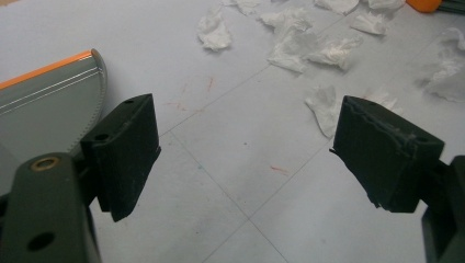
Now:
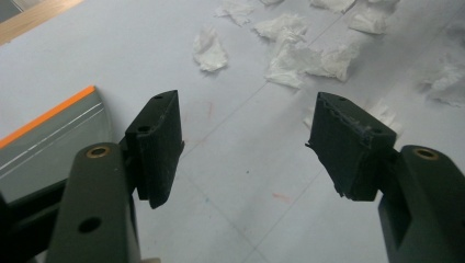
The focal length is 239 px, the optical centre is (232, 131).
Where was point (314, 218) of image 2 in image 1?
[313, 192]
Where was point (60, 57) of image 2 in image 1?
[59, 23]
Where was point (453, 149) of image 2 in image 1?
[451, 138]
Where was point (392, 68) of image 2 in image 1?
[391, 64]
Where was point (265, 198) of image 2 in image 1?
[263, 170]
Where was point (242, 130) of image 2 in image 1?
[242, 105]
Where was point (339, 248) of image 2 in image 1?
[338, 223]
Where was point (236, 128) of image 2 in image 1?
[236, 102]
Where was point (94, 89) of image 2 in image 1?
[91, 53]
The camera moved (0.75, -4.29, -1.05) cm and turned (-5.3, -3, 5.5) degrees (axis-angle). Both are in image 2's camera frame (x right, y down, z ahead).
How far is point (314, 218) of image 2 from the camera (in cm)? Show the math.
Same point in image 1: (313, 192)
Lens distortion: small
Corrected for the turn = (313, 192) rotated by (5.3, 3, -5.5) degrees = (330, 161)
Disparity in y = 161 - 218 = -57 px
Pixels from centre = 161 - 131 = 30 px
Depth = (focal length * move down - pixels from centre * move ahead) / disparity = (239 * (-4.29) - 30 * (-1.05)) / (-57) = (-1025.31 - (-31.5)) / (-57) = -993.81 / (-57) = 17.4 cm
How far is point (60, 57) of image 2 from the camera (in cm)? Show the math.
Same point in image 1: (59, 23)
Lens distortion: small
Corrected for the turn = (59, 23) rotated by (5.3, 3, -5.5) degrees = (60, 17)
Disparity in y = 17 - 57 = -40 px
Pixels from centre = 17 - 131 = -114 px
Depth = (focal length * move down - pixels from centre * move ahead) / disparity = (239 * (-4.29) - (-114) * (-1.05)) / (-40) = (-1025.31 - 119.7) / (-40) = -1145.01 / (-40) = 28.6 cm
